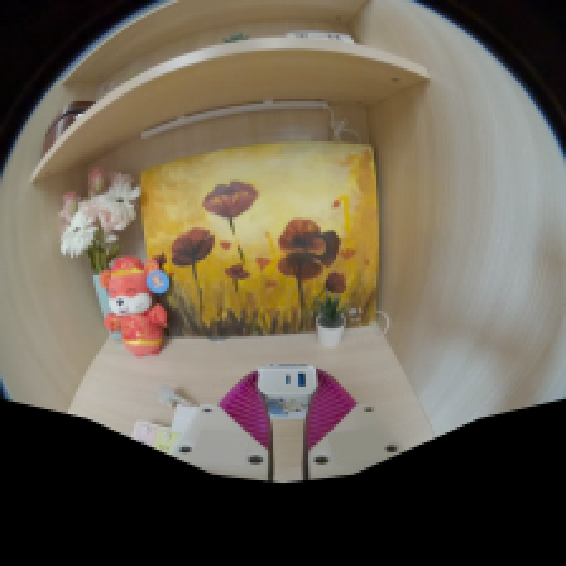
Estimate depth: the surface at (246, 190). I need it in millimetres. 389
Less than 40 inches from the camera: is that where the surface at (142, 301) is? Yes.
